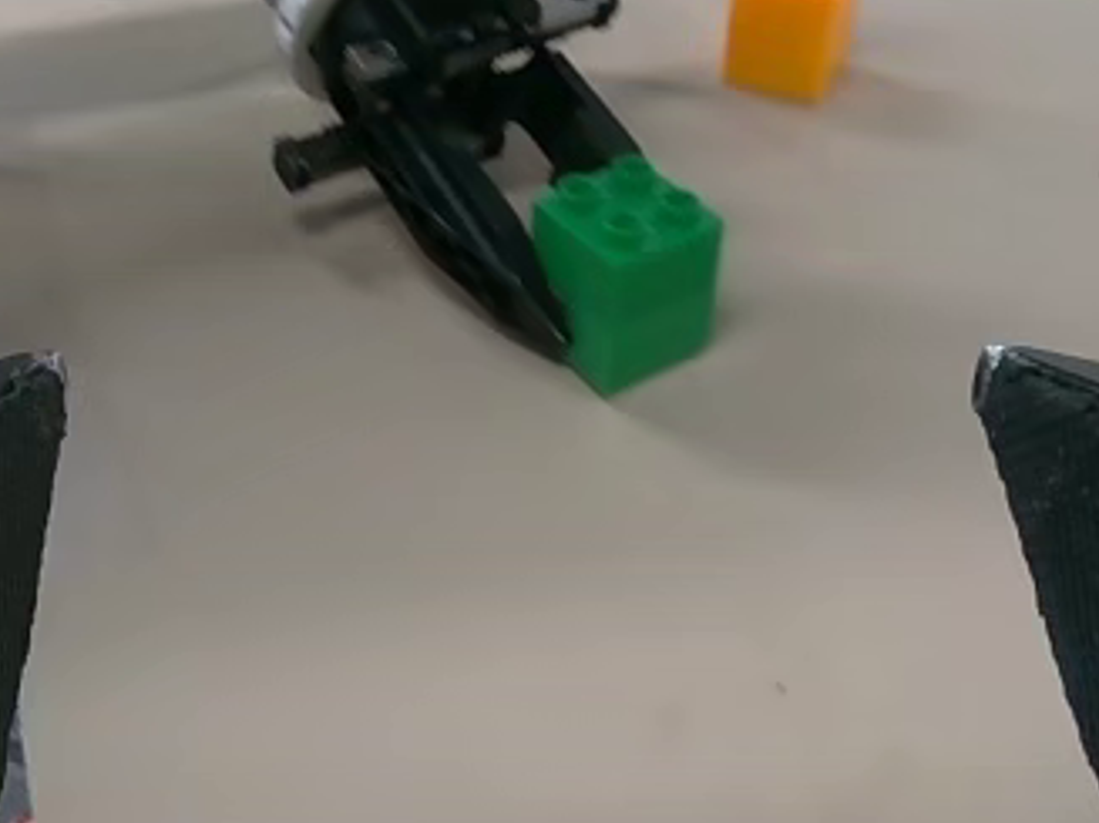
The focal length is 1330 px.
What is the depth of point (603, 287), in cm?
27.7
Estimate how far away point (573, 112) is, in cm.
33.7
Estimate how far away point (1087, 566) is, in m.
0.088
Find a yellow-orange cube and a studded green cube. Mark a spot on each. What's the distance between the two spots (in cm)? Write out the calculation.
Yellow-orange cube: pixel (791, 18), depth ≈ 37.0 cm
Studded green cube: pixel (626, 243), depth ≈ 28.0 cm
Difference across the image ≈ 8.8 cm
Depth difference = 37.0 - 28.0 = 9.0 cm
Straight-line distance = √(difference across the image² + depth difference²) = √(8.8² + 9.0²) = 12.6 cm
